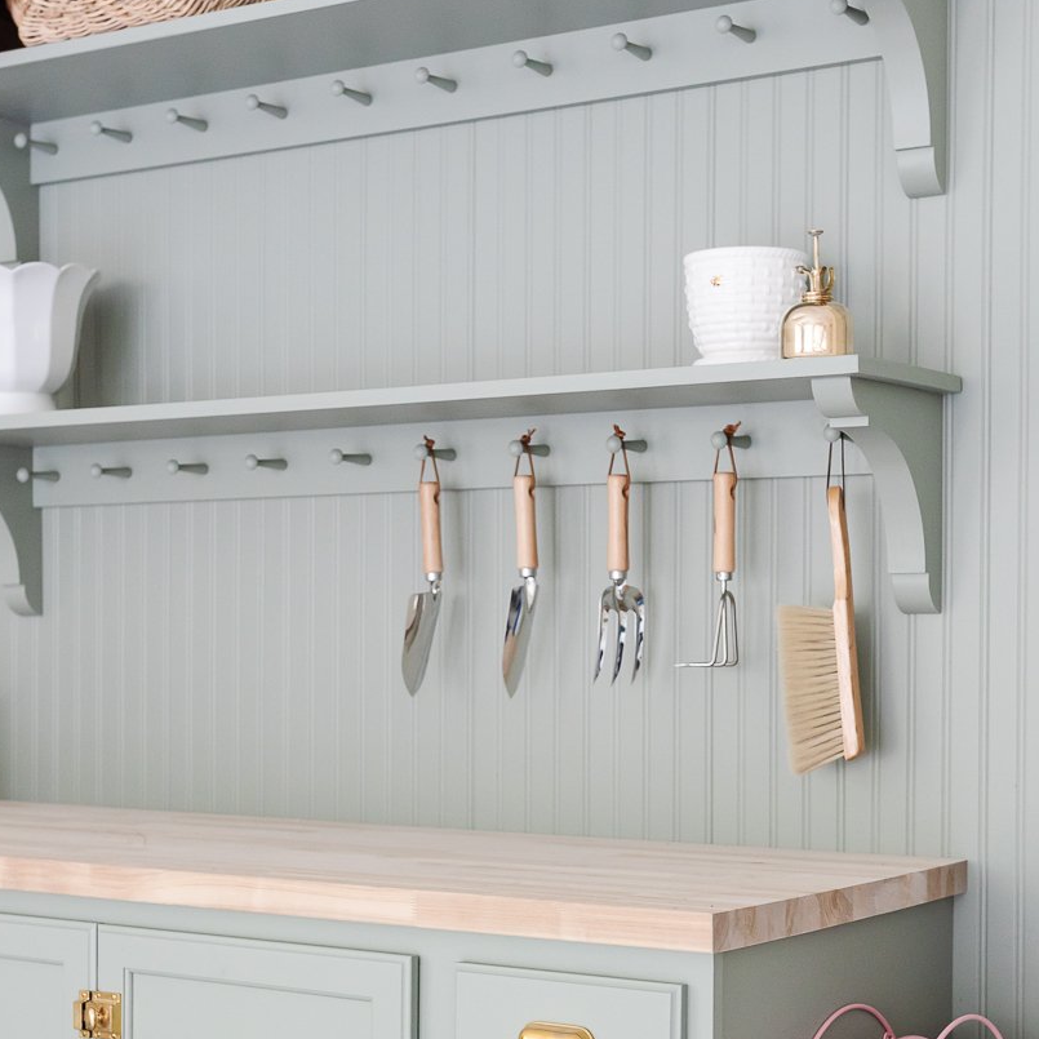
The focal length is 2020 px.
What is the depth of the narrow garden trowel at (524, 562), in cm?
257.8
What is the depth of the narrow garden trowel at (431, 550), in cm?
267.0
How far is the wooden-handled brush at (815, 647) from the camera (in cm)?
236.3
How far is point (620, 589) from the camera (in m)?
2.51
